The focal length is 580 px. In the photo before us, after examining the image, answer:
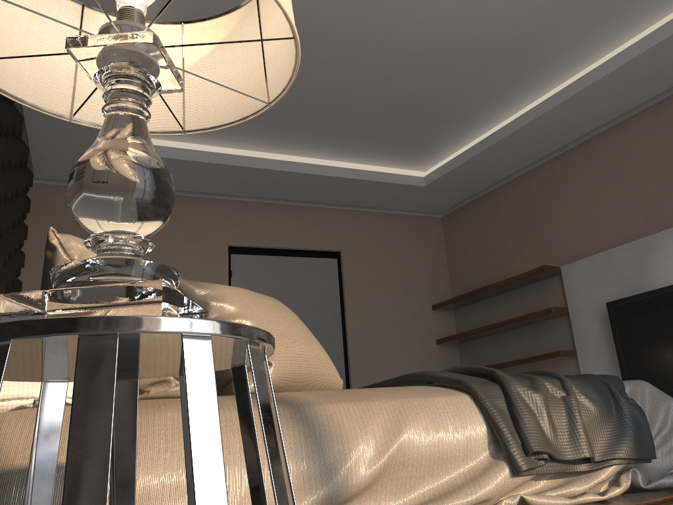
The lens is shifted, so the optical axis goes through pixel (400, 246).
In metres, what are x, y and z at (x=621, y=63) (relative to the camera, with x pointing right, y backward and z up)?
(1.37, -3.59, 1.14)

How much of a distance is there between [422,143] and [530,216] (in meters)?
1.11

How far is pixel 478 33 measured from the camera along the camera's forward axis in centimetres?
343

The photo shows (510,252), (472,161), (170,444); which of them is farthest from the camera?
(510,252)

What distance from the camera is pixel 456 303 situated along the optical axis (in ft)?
17.2

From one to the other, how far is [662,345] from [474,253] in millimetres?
2059

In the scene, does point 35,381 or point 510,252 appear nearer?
point 35,381

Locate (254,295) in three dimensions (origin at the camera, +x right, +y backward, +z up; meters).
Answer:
(-0.45, -1.78, -0.15)

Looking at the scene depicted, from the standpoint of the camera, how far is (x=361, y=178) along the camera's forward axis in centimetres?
479

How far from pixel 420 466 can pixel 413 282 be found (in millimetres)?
4113

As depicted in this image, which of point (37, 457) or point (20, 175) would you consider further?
point (20, 175)

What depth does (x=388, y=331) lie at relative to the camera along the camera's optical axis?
17.0 ft

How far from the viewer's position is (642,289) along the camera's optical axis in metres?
3.96

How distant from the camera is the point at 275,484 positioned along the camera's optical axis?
595mm

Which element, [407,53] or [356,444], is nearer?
[356,444]

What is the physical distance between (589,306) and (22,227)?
4012mm

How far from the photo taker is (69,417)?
1.11 metres

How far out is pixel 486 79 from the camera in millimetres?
3908

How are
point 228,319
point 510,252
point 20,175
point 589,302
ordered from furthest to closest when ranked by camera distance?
point 510,252 → point 589,302 → point 20,175 → point 228,319

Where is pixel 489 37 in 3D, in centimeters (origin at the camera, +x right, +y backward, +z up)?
(54, -349, 126)

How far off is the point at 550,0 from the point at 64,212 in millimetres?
3681

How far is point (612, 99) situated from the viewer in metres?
3.97

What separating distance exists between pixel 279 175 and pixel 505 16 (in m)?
2.14
